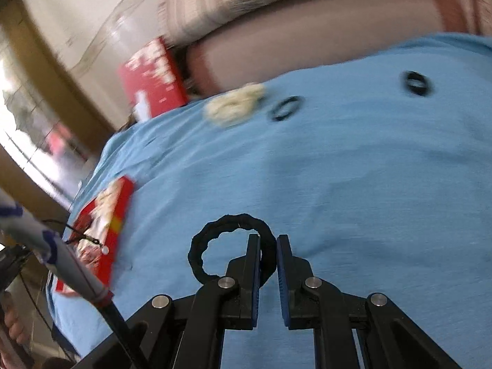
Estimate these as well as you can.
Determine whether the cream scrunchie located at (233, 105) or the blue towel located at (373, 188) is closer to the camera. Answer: the blue towel
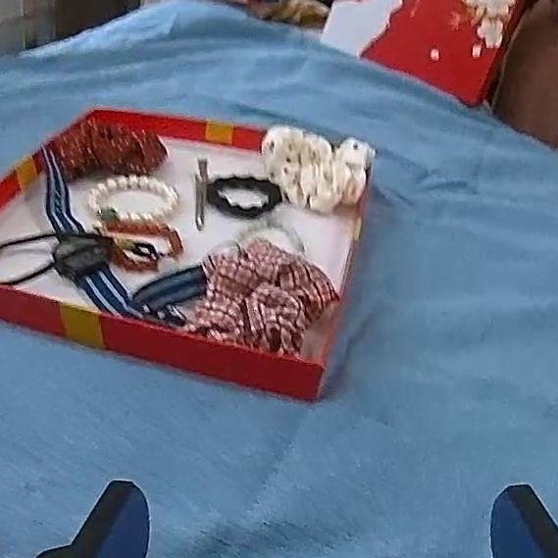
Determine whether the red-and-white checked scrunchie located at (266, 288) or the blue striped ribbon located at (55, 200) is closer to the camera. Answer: the red-and-white checked scrunchie
